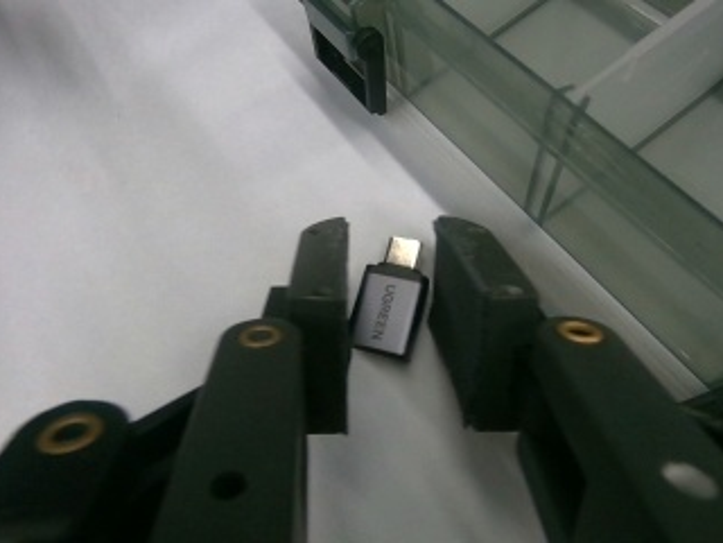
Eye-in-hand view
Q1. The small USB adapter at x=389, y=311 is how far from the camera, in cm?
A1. 10.2

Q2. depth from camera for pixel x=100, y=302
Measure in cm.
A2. 12.4

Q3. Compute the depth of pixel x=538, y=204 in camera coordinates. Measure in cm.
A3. 10.2

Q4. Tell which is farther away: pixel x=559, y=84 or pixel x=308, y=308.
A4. pixel x=559, y=84

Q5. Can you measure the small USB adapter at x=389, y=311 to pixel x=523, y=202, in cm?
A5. 3.8

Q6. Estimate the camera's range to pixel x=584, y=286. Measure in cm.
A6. 10.5

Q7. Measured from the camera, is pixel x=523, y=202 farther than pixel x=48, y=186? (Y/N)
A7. N.

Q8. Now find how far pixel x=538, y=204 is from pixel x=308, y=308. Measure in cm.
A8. 5.6

